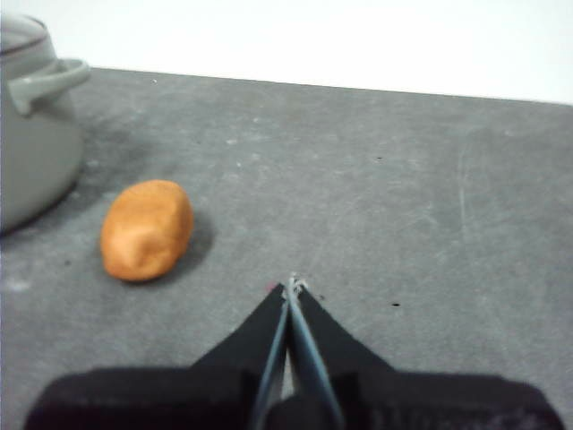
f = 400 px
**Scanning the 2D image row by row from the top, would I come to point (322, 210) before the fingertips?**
yes

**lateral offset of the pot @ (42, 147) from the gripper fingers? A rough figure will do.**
20 cm to the left

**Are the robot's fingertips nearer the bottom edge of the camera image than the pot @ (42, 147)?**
yes

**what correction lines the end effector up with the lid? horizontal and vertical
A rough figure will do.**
23 cm to the left, 9 cm up

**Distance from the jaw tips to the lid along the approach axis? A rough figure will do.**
26 cm

